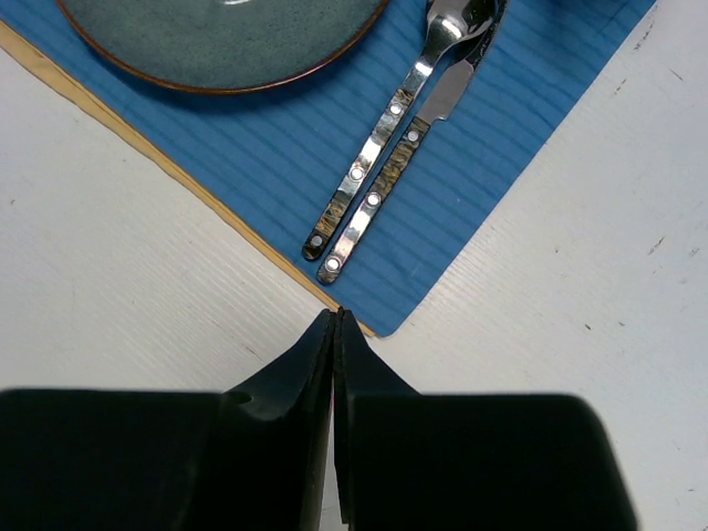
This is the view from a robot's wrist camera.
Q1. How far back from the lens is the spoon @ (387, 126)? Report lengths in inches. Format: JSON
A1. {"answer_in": 10.2}

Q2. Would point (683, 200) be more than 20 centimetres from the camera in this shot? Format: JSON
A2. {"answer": true}

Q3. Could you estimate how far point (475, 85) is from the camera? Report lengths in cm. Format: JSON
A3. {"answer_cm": 26.8}

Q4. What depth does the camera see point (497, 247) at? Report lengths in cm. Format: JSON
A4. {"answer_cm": 26.9}

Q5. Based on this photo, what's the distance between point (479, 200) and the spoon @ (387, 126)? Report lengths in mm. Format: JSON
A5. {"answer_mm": 71}

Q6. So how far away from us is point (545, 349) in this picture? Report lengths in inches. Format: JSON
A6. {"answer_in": 10.5}

